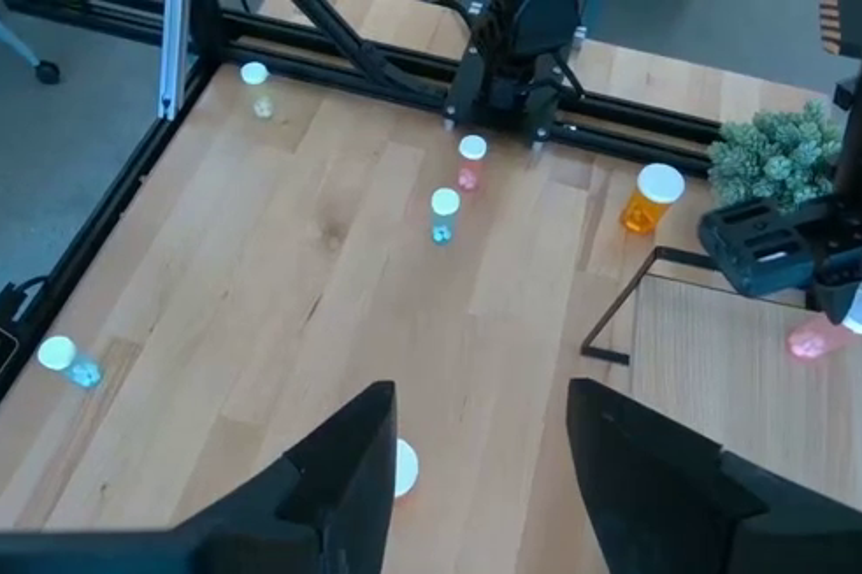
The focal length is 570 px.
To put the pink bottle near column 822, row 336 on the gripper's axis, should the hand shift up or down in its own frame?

down

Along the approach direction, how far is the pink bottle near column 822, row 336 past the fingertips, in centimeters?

25.2 cm

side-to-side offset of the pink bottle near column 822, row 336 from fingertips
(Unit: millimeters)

right: 251 mm

